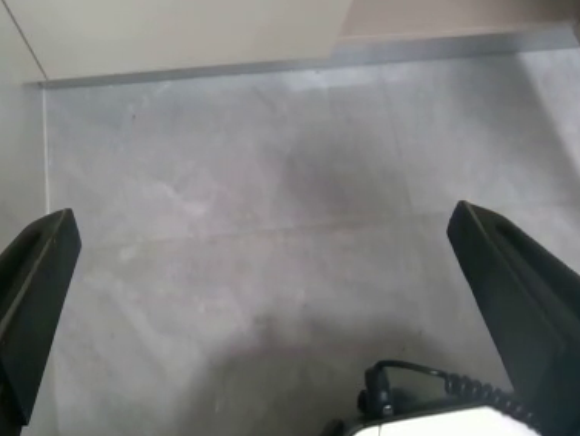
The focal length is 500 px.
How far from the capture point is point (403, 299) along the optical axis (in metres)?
0.768

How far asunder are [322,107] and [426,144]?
7.05 inches

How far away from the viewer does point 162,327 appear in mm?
699

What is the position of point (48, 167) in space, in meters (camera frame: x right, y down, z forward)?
(-0.368, -0.078, 0.729)

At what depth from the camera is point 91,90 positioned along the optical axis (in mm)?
773

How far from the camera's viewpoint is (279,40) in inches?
26.41

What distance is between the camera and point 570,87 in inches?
36.16

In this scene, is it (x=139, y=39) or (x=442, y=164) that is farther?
(x=442, y=164)

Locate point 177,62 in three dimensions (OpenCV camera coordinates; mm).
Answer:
(-151, -208, 667)

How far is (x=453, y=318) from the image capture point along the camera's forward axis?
0.773 metres

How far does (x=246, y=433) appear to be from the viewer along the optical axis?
68.0 cm

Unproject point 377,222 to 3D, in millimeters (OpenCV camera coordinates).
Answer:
(132, 8, 796)

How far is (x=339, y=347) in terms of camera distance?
733 millimetres

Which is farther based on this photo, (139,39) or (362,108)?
(362,108)

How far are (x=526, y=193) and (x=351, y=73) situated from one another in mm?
342

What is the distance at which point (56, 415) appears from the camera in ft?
2.123

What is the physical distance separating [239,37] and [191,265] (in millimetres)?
321

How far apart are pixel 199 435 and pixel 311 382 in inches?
6.85

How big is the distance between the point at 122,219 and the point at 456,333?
52.6 cm

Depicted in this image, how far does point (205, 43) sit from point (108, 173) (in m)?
0.252
